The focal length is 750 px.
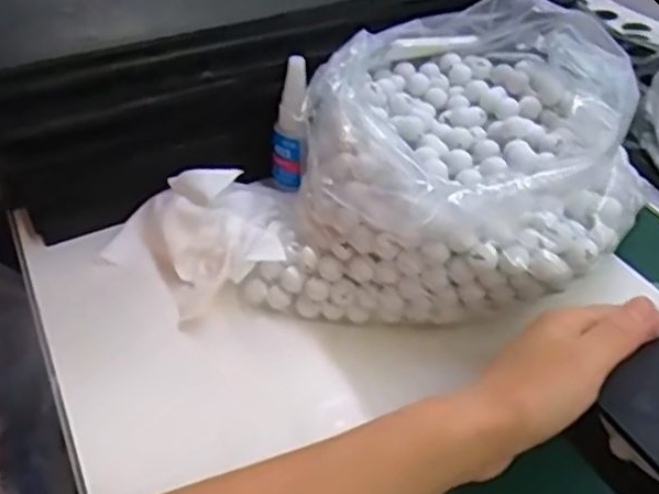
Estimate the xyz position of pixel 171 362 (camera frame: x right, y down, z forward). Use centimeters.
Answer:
(-10.3, 7.5, 48.5)

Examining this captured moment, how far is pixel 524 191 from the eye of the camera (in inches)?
15.76

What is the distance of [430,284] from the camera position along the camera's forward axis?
0.439m

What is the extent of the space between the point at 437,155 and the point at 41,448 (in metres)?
0.529

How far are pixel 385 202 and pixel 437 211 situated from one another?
0.052m

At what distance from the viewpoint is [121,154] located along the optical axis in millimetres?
550

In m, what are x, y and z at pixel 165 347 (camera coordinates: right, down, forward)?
(-0.107, 0.065, 0.489)

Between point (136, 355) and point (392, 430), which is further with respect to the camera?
point (136, 355)

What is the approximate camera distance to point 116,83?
0.527 m

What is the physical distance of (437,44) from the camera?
22.61 inches

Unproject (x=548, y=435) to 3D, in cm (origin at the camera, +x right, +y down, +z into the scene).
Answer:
(10.2, 8.8, 35.0)

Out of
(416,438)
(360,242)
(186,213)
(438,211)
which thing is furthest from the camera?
(186,213)

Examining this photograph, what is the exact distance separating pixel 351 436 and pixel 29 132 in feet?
1.028

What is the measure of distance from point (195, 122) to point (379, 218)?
0.193m

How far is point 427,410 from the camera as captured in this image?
0.341 metres

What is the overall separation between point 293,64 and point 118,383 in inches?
10.18

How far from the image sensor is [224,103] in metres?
0.563

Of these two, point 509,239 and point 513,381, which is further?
point 509,239

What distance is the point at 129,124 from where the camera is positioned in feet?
1.774

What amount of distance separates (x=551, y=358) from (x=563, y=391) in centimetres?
1.6

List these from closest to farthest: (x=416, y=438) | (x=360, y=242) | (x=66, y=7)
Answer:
(x=416, y=438) < (x=360, y=242) < (x=66, y=7)

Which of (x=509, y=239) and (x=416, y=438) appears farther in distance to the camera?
(x=509, y=239)

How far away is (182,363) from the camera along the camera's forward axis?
1.593ft
